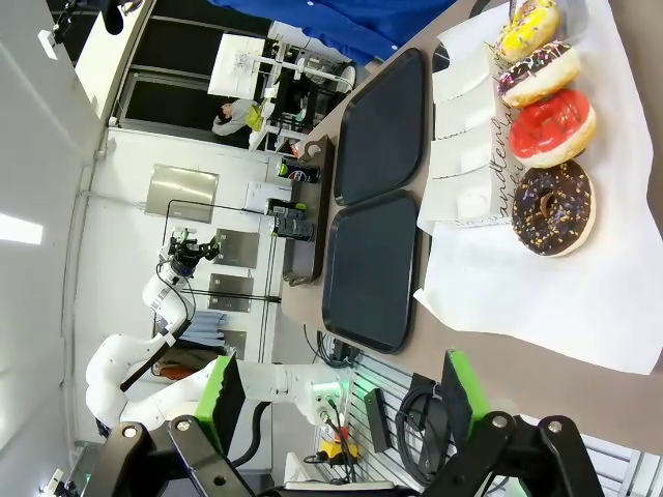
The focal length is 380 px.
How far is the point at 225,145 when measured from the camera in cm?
420.1

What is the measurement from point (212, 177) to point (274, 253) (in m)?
1.146

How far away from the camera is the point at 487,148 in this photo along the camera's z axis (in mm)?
355

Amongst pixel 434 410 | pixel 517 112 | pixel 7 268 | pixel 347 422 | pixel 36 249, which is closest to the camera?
pixel 517 112

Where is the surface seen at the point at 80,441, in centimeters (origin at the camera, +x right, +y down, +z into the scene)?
(-307.2, 226.5, 343.3)

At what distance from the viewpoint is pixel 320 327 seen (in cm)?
86.2

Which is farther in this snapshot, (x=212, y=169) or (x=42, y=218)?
(x=212, y=169)

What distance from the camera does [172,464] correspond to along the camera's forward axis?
88 millimetres

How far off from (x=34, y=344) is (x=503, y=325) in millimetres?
3826

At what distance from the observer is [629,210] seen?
240 mm

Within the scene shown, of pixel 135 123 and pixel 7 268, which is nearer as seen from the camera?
pixel 7 268

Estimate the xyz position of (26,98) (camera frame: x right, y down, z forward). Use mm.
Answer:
(-2368, -1216, 2011)

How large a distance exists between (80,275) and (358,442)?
3.988m

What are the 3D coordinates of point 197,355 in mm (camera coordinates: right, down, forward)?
(-1485, 1099, 3854)

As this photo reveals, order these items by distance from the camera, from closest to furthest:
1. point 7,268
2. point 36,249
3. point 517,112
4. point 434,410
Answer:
1. point 517,112
2. point 434,410
3. point 7,268
4. point 36,249

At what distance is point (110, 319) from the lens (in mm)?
3704

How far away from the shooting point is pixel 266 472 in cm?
391.8

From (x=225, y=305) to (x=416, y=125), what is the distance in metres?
3.873

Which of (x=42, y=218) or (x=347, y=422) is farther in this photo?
(x=42, y=218)

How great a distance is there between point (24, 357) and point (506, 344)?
3676 mm

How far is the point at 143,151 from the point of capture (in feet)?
12.715

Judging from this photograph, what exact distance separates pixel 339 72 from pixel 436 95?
2862 mm

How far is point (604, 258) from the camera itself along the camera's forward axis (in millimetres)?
261
